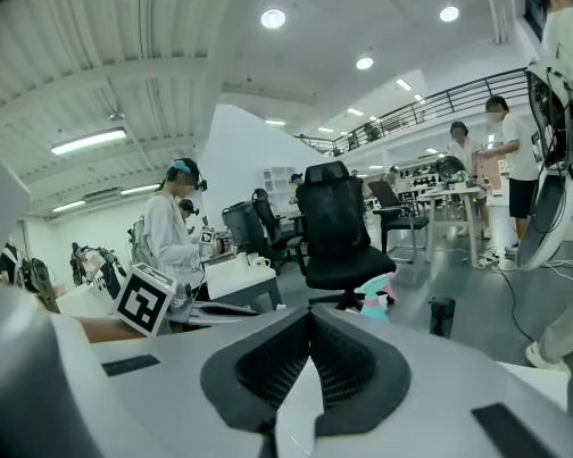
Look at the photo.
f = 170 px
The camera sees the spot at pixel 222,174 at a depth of 10.1 ft.
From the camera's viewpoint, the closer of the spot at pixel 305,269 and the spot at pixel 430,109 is the spot at pixel 305,269.
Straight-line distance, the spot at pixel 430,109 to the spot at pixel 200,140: 19.8 ft.
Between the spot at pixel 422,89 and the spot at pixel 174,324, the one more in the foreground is the spot at pixel 174,324.
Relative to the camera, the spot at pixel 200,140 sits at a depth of 8.8 ft.
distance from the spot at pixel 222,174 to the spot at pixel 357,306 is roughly 10.0 ft
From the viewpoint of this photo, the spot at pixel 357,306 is 3.3 ft away.
